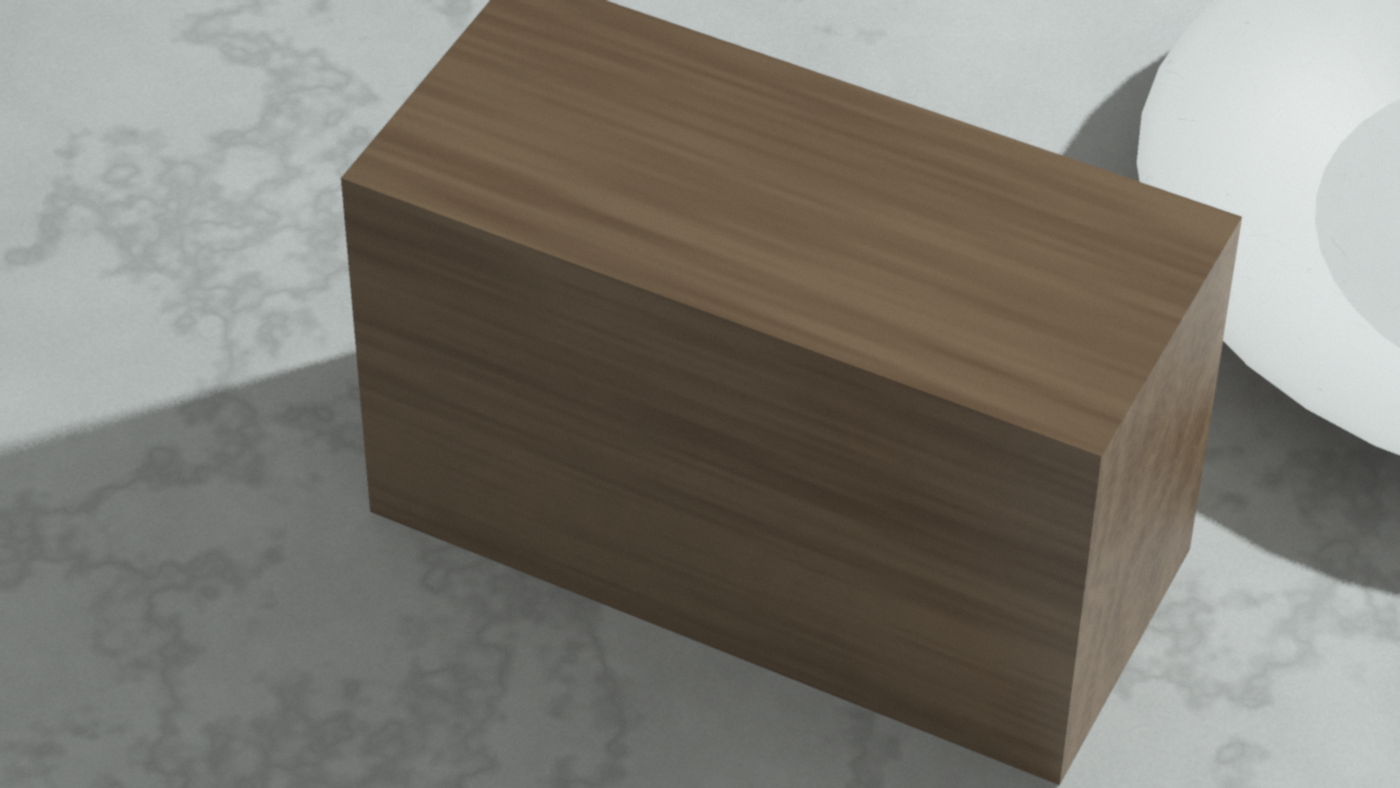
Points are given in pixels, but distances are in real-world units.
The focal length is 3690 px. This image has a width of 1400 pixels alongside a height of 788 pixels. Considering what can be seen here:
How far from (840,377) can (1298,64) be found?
0.196 m

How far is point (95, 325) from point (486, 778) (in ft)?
0.443

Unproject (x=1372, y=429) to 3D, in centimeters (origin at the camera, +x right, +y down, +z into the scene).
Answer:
(12.2, 0.6, 67.2)

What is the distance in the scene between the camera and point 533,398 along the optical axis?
0.634 meters

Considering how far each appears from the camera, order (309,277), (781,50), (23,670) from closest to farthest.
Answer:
1. (23,670)
2. (309,277)
3. (781,50)

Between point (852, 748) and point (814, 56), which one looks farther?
point (814, 56)

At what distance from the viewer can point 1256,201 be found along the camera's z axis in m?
0.724

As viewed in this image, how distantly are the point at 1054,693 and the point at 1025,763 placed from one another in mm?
22

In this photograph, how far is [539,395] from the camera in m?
0.633

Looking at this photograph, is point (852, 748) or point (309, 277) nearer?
point (852, 748)

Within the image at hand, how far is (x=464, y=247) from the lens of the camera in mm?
616

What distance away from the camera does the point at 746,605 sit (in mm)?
645

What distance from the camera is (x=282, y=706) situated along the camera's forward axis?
649mm

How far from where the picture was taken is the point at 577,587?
0.665 m

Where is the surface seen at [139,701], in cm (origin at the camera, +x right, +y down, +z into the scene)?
(-9.9, 5.4, 64.9)

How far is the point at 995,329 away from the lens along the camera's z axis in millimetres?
595
